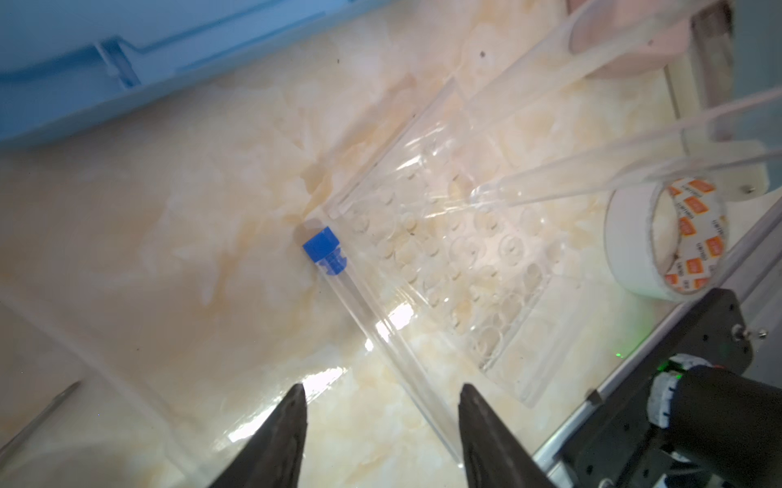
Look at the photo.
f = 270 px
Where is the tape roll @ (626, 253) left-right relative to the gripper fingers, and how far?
0.167 m to the right
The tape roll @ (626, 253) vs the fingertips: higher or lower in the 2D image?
Higher
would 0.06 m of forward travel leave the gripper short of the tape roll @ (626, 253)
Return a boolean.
True
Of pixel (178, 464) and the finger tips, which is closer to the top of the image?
The finger tips
